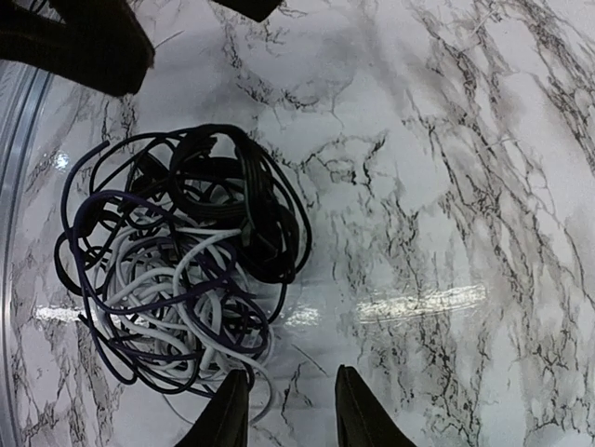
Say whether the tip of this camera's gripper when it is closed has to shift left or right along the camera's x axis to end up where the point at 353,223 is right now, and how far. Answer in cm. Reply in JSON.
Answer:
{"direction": "right", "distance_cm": 2.7}

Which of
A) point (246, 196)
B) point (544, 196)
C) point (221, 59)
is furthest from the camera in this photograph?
point (221, 59)

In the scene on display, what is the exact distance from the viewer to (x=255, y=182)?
0.091 meters

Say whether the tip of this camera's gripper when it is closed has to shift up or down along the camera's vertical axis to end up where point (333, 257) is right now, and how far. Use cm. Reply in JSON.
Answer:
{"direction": "up", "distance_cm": 3.6}

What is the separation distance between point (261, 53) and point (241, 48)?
15mm

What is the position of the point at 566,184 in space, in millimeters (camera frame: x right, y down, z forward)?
(150, -20, 128)

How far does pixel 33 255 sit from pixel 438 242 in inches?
9.42

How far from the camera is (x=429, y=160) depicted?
14.3 cm

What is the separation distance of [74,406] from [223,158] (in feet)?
0.543

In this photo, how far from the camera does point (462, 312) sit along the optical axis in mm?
123

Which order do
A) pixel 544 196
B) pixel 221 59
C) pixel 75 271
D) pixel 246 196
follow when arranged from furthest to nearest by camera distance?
pixel 221 59, pixel 75 271, pixel 544 196, pixel 246 196

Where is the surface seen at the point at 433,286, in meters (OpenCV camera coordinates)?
(0.063, 0.028, 0.129)

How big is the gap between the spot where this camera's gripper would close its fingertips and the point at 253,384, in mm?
41

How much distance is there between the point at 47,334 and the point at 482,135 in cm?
27.4

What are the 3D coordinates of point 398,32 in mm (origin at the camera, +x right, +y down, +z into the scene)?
(67, -116, 167)

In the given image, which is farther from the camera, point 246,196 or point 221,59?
point 221,59

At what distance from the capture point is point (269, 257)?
110mm

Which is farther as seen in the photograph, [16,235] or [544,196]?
[16,235]

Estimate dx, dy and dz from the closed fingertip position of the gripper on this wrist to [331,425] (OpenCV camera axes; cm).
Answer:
(1.7, 3.6, 2.6)

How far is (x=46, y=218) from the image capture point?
171 mm

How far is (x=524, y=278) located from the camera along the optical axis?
0.399 feet

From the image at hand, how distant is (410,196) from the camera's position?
0.140 meters

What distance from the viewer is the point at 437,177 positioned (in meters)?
0.141

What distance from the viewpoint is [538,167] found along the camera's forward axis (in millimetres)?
133

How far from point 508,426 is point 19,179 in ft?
1.145

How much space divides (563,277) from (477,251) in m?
0.054

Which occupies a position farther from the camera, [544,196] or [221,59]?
[221,59]
